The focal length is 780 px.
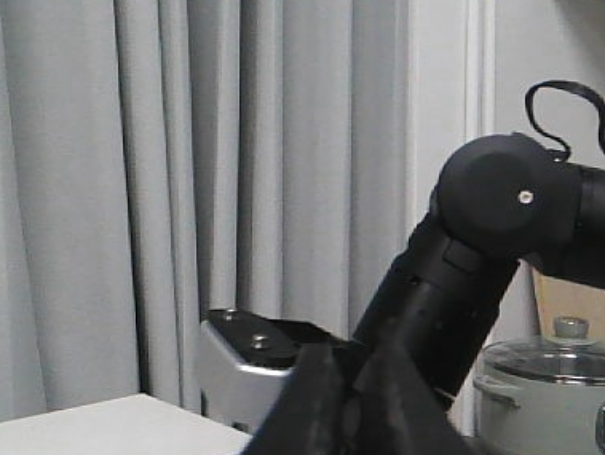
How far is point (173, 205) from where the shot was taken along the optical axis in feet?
2.798

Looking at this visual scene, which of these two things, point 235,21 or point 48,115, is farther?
point 235,21

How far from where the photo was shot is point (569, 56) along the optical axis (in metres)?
1.359

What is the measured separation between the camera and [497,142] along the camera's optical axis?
35.2 cm

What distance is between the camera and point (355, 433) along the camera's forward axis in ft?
0.359

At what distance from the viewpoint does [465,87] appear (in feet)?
3.874

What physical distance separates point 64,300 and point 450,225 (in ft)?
1.737

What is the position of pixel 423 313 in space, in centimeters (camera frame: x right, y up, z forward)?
(5.5, -3.9, 35.4)

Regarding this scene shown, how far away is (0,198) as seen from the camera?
69.7cm

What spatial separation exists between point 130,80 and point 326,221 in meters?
0.332

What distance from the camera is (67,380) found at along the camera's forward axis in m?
0.794

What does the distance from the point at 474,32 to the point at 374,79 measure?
0.206 meters

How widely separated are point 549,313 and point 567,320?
17.9 cm

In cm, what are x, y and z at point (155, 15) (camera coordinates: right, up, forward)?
(-14.9, 21.6, 80.3)

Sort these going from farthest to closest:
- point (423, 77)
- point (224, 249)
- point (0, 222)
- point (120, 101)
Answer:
point (423, 77) → point (224, 249) → point (120, 101) → point (0, 222)

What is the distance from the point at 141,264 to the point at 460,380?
537 mm

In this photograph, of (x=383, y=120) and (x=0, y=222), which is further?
(x=383, y=120)

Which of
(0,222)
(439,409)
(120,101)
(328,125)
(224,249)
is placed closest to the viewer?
(439,409)

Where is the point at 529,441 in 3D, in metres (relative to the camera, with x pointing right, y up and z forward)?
(0.284, -0.267, 0.993)

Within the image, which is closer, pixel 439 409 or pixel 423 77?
pixel 439 409

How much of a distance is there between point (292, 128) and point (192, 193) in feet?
0.604

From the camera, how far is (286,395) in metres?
0.097

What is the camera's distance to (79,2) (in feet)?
2.493
